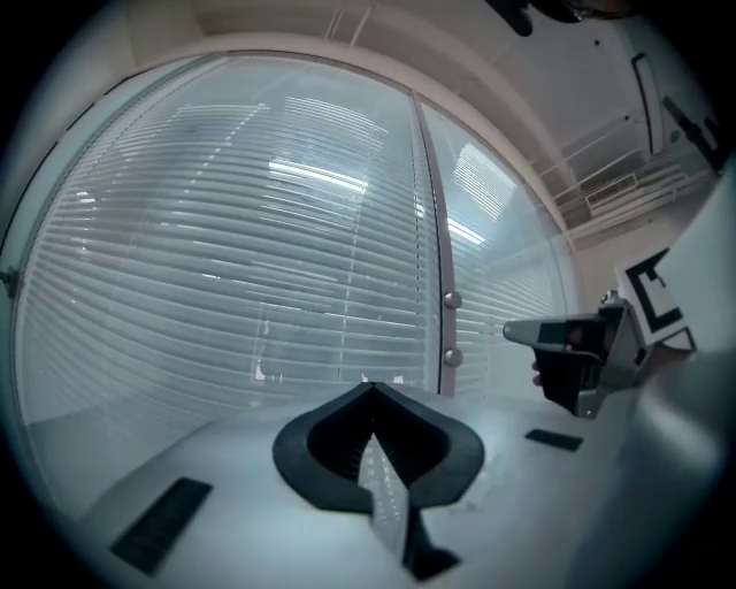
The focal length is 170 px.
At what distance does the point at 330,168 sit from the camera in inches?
11.58

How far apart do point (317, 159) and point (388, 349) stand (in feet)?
1.243

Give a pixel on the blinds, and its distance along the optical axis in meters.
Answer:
(229, 266), 0.196 meters

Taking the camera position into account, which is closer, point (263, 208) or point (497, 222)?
point (263, 208)

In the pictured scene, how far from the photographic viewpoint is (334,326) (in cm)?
24.3

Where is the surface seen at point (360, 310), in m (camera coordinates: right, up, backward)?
(-0.014, -0.023, -0.264)

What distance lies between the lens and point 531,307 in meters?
0.516

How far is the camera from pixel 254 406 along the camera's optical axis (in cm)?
17.1

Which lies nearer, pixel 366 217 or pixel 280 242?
pixel 280 242

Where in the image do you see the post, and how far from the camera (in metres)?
(445,244), 0.326 metres

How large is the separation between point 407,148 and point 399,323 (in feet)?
1.614

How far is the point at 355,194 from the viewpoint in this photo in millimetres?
307

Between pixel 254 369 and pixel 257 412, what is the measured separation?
0.179 feet

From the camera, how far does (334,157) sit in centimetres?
30.6

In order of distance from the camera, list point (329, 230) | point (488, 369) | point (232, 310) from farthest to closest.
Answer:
point (488, 369) > point (329, 230) > point (232, 310)

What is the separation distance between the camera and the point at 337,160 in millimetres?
307

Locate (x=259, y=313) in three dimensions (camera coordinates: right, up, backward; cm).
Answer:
(-14.4, -2.4, -20.4)

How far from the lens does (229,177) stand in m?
0.208

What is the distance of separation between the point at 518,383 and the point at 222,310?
0.717 meters
